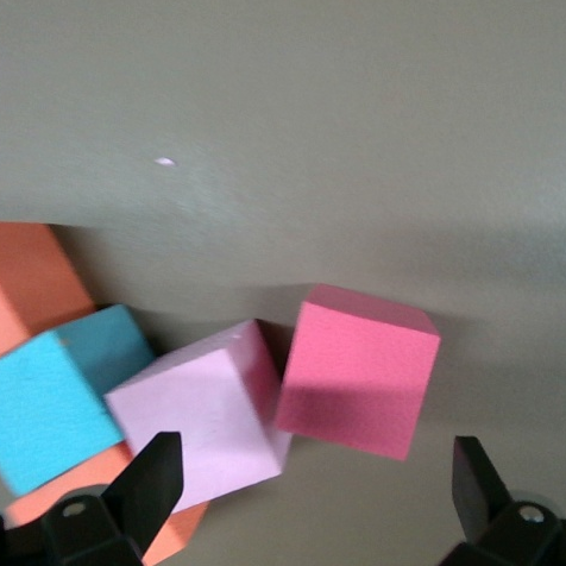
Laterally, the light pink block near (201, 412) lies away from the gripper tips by 5.4 cm left.
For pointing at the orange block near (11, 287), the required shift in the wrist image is up.
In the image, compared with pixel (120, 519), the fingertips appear higher.
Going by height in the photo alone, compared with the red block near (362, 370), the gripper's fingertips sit lower.
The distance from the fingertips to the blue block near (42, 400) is 13.3 cm.
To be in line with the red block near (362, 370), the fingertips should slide 1.7 cm right.
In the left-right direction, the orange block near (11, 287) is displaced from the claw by 14.4 cm left.
